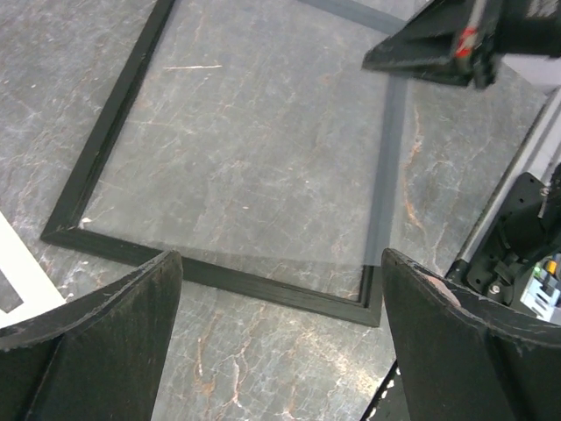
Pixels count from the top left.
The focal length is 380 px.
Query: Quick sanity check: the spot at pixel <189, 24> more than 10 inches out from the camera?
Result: yep
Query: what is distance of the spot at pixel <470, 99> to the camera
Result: 21.5 inches
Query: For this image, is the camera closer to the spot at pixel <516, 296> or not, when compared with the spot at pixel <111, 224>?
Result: nope
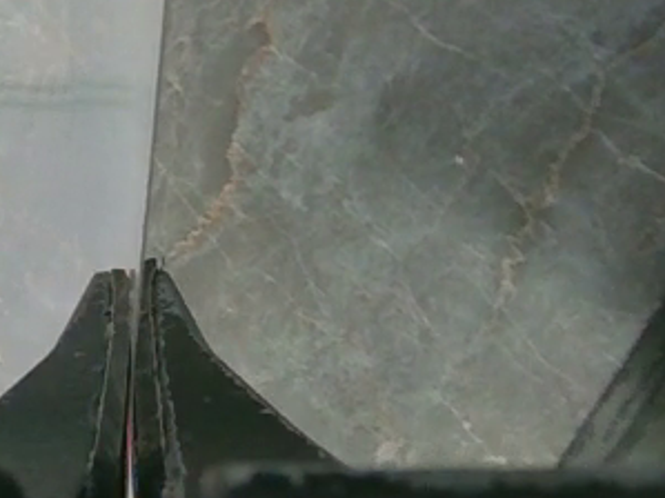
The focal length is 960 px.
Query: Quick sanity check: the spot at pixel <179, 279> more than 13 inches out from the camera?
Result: nope
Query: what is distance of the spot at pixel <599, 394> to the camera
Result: 6.4 inches
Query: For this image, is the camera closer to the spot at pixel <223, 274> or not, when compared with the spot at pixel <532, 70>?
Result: nope
